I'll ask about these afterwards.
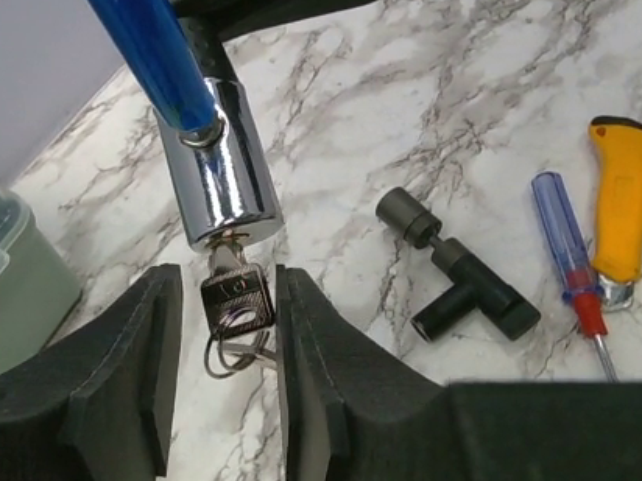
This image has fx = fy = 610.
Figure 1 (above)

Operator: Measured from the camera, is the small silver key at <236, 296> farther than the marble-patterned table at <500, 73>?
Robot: No
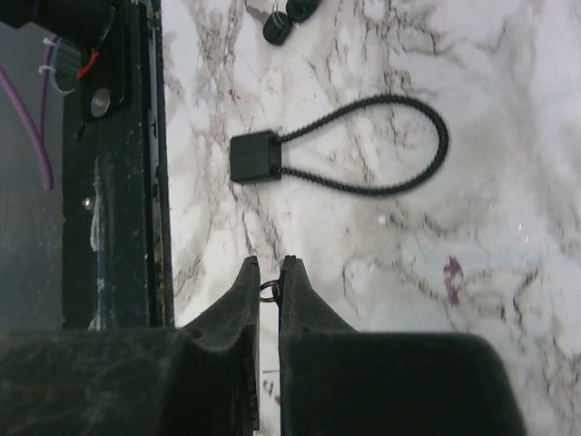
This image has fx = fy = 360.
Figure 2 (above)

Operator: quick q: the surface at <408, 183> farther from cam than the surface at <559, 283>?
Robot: Yes
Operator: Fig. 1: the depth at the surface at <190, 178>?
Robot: I'd say 142 millimeters.
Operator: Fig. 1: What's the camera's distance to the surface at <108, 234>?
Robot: Roughly 530 millimeters.
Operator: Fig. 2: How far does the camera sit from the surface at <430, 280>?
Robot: Estimated at 193 millimeters.
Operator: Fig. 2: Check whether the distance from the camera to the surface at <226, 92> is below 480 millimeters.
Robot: Yes
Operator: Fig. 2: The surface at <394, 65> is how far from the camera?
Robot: Roughly 216 millimeters from the viewpoint.
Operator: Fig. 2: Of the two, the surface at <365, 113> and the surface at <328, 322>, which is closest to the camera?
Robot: The nearer one is the surface at <328, 322>.
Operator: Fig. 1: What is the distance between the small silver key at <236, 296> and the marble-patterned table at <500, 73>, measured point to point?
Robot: 450 millimeters or so.
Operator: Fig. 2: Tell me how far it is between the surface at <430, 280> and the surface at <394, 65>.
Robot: They're about 129 millimeters apart.
